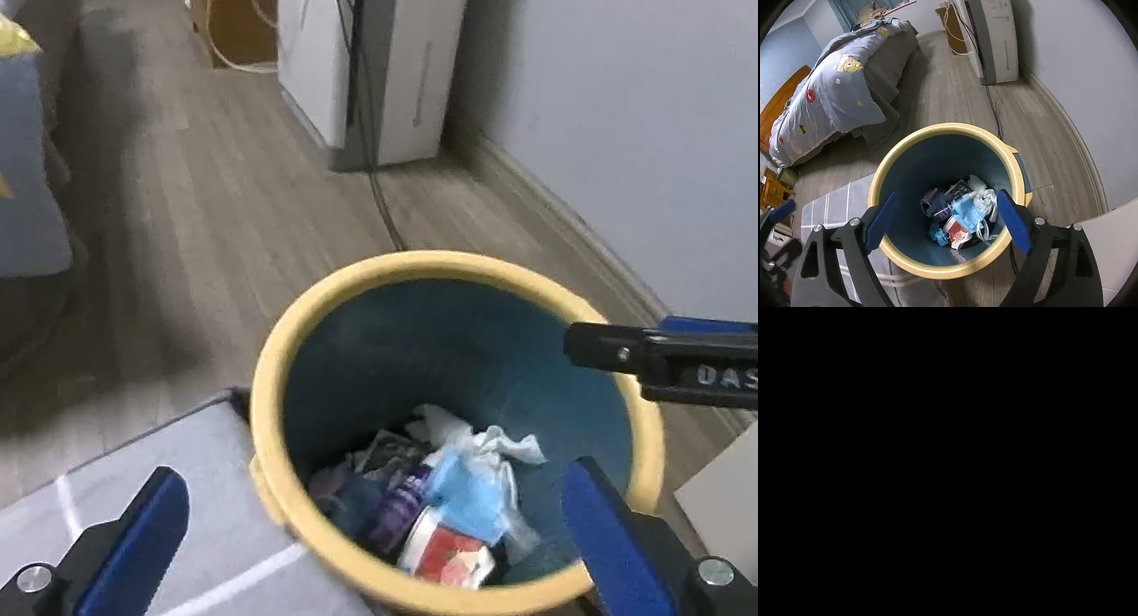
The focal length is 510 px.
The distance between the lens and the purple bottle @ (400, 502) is 408mm.
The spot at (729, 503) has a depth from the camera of 445mm.
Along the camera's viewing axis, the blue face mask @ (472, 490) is 411mm out.
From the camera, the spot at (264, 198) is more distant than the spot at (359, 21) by 132mm.
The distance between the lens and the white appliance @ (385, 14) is 741mm.
